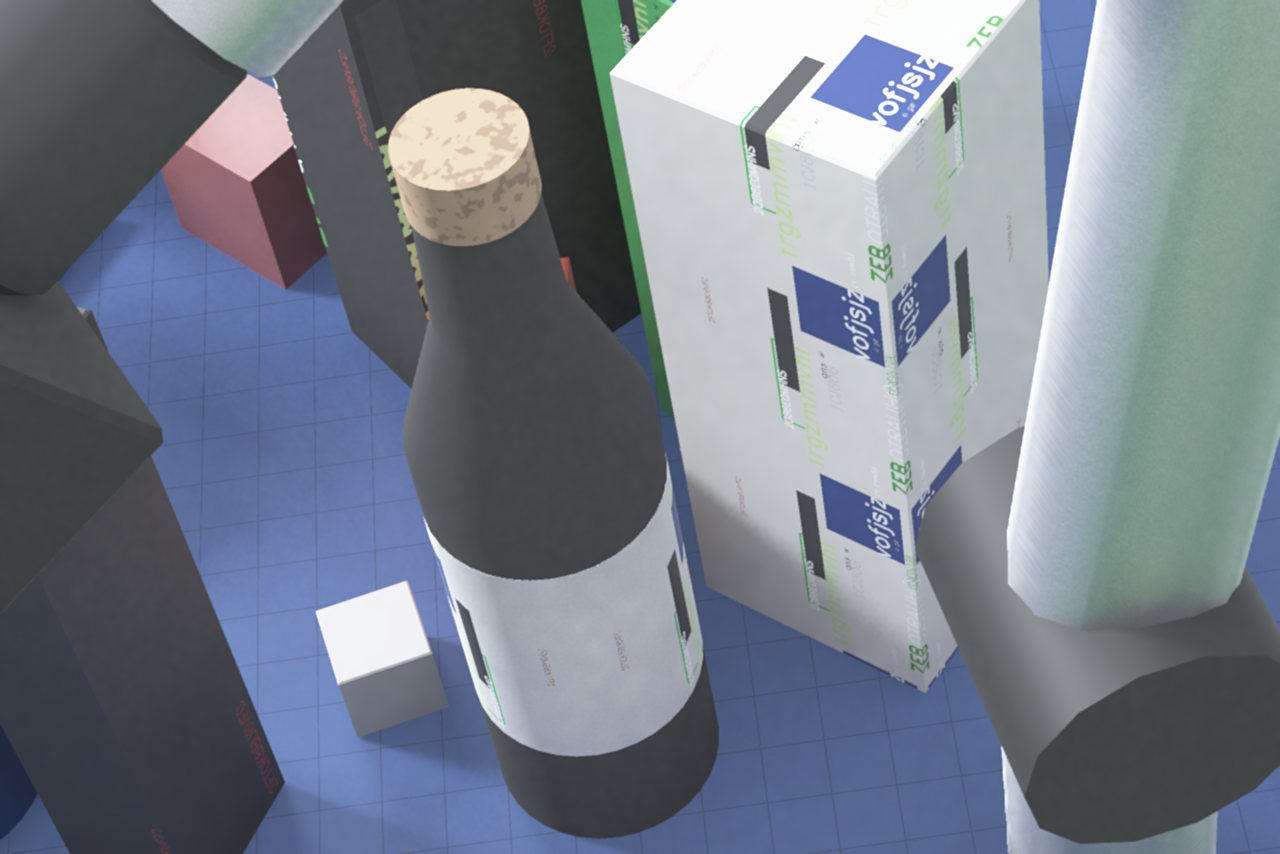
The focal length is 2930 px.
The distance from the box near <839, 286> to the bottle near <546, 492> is 8 cm.
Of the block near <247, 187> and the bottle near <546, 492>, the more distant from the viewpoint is the block.
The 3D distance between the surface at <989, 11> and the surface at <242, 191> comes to 30 cm.
